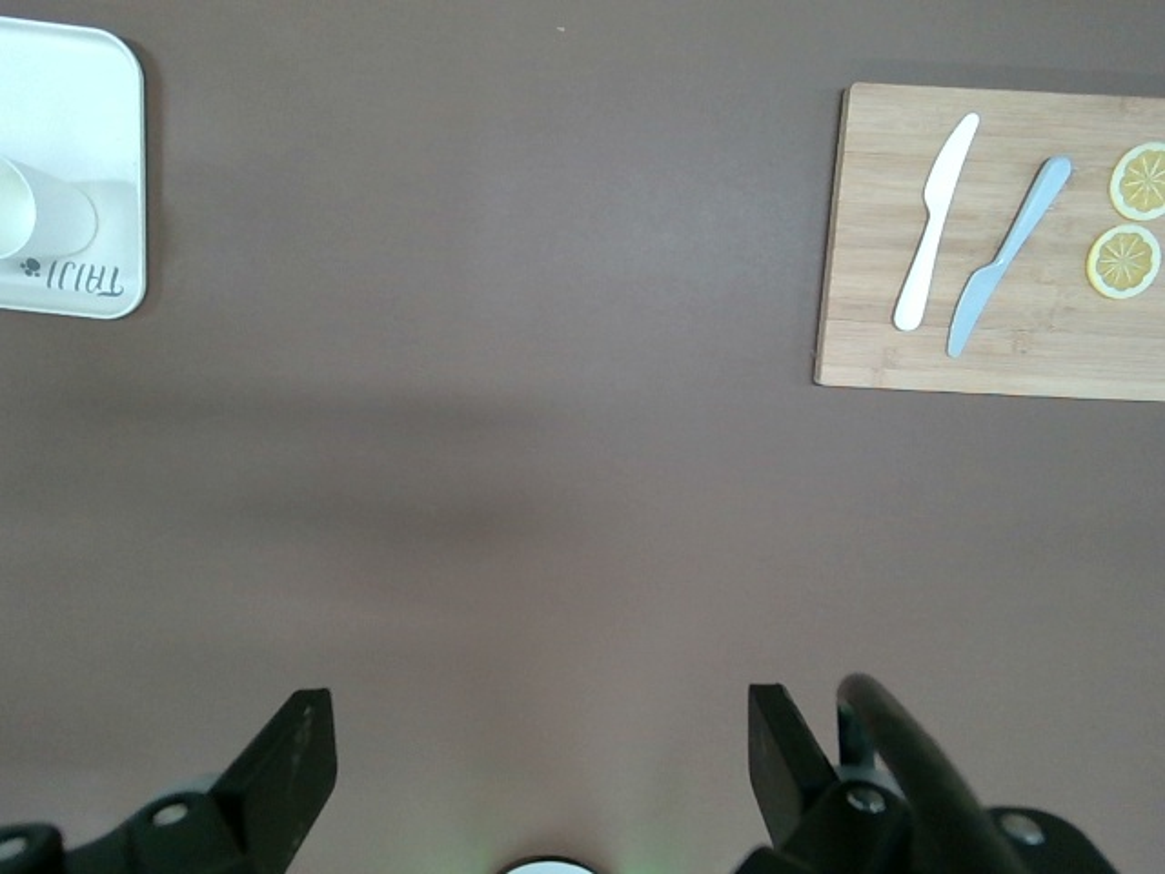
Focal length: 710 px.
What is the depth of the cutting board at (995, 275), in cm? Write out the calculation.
Physical span: about 23.8 cm
Edges: (989, 392), (1005, 92)
Span in the image = sqrt((1005 - 989)^2 + (392 - 92)^2) = 300 px
Depth = focal length * physical span / span in the image = 710 * 23.8 / 300 = 56.3 cm
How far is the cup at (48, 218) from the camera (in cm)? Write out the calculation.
Physical span: about 5.8 cm
Edges: (48, 175), (48, 255)
Span in the image = 255 - 175 = 80 px
Depth = focal length * physical span / span in the image = 710 * 5.8 / 80 = 51.5 cm
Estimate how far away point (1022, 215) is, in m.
0.564
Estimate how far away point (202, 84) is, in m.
0.552
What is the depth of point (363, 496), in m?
0.615
